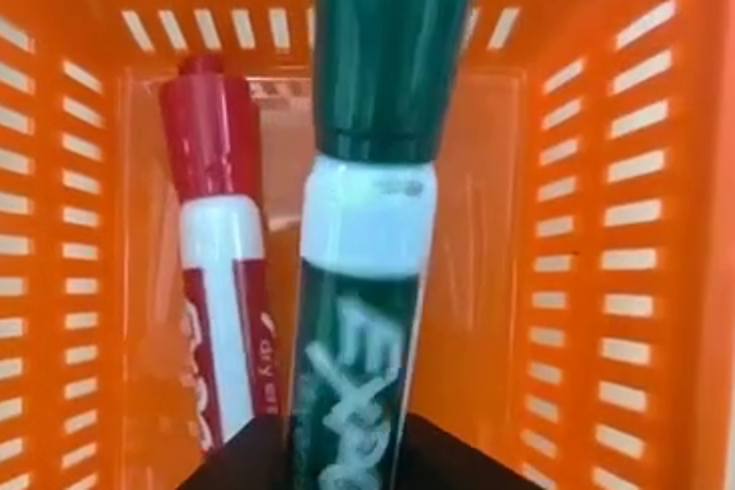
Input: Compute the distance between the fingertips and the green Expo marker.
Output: Approx. 2.7 in.
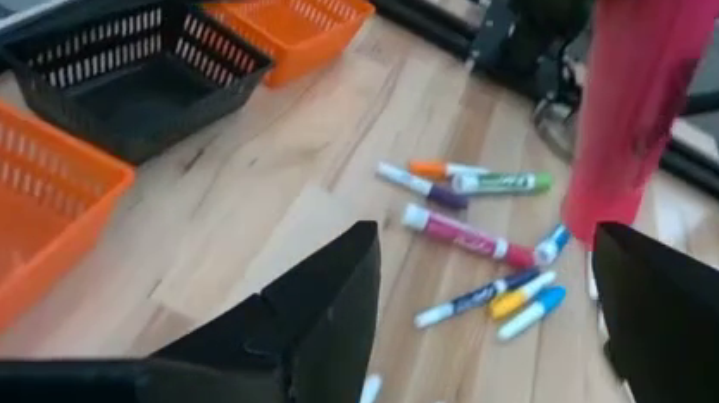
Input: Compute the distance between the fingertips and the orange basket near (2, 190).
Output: Approx. 14.2 in.
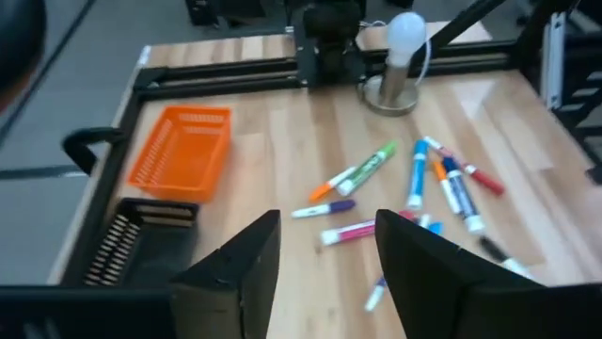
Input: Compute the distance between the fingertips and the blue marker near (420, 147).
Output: Approx. 15.6 in.
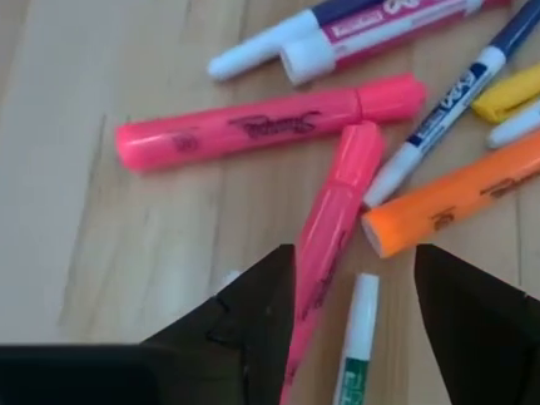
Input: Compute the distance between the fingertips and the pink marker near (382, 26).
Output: Approx. 4.3 in.
